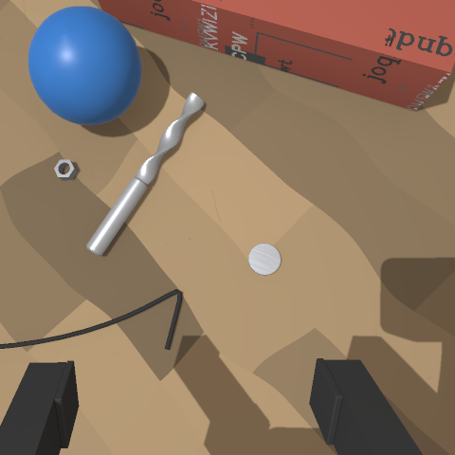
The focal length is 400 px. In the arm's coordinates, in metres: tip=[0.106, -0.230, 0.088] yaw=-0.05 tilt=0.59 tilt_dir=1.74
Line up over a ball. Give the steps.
Ball: at (84, 65)
Going straight down, the gripper lands at: (208, 351)
Offset right in the picture ≈ -0.063 m
Offset up in the picture ≈ 0.161 m
Picture right, in the arm's axes = (cos(yaw), sin(yaw)) = (cos(-0.05), sin(-0.05)) = (0.999, -0.050)
Picture up, in the arm's axes = (-sin(yaw), cos(yaw)) = (0.050, 0.999)
Move = offset right · picture right + offset up · picture up = -0.063 · (0.999, -0.050) + 0.161 · (0.050, 0.999) = (-0.055, 0.164) m
Goal = tip + move = (0.106, -0.230) + (-0.055, 0.164) = (0.051, -0.066) m
Distance to move = √((-0.055)² + 0.164²) = 0.173 m
Lined up already (within 0.02 m)? 0.173 ≥ 0.02, so no
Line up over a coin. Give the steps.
Coin: at (263, 259)
Going straight down, the gripper lands at: (208, 351)
Offset right in the picture ≈ 0.036 m
Offset up in the picture ≈ 0.057 m
Picture right, in the arm's axes = (cos(yaw), sin(yaw)) = (cos(-0.05), sin(-0.05)) = (0.999, -0.050)
Picture up, in the arm's axes = (-sin(yaw), cos(yaw)) = (0.050, 0.999)
Move = offset right · picture right + offset up · picture up = 0.036 · (0.999, -0.050) + 0.057 · (0.050, 0.999) = (0.039, 0.055) m
Goal = tip + move = (0.106, -0.230) + (0.039, 0.055) = (0.145, -0.175) m
Distance to move = √(0.039² + 0.055²) = 0.067 m
Lined up already (within 0.02 m)? 0.067 ≥ 0.02, so no
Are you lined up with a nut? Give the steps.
Nut: at (62, 166)
Going straight down, the gripper lands at: (208, 351)
Offset right in the picture ≈ -0.100 m
Offset up in the picture ≈ 0.126 m
Picture right, in the arm's axes = (cos(yaw), sin(yaw)) = (cos(-0.05), sin(-0.05)) = (0.999, -0.050)
Picture up, in the arm's axes = (-sin(yaw), cos(yaw)) = (0.050, 0.999)
Move = offset right · picture right + offset up · picture up = -0.100 · (0.999, -0.050) + 0.126 · (0.050, 0.999) = (-0.094, 0.131) m
Goal = tip + move = (0.106, -0.230) + (-0.094, 0.131) = (0.012, -0.099) m
Distance to move = √((-0.094)² + 0.131²) = 0.161 m
Lined up (within 0.02 m)? 0.161 ≥ 0.02, so no
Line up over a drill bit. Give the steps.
Drill bit: at (141, 180)
Going straight down, the gripper lands at: (208, 351)
Offset right in the picture ≈ -0.042 m
Offset up in the picture ≈ 0.110 m
Picture right, in the arm's axes = (cos(yaw), sin(yaw)) = (cos(-0.05), sin(-0.05)) = (0.999, -0.050)
Picture up, in the arm's axes = (-sin(yaw), cos(yaw)) = (0.050, 0.999)
Move = offset right · picture right + offset up · picture up = -0.042 · (0.999, -0.050) + 0.110 · (0.050, 0.999) = (-0.036, 0.112) m
Goal = tip + move = (0.106, -0.230) + (-0.036, 0.112) = (0.070, -0.118) m
Distance to move = √((-0.036)² + 0.112²) = 0.118 m
Lined up already (within 0.02 m)? 0.118 ≥ 0.02, so no
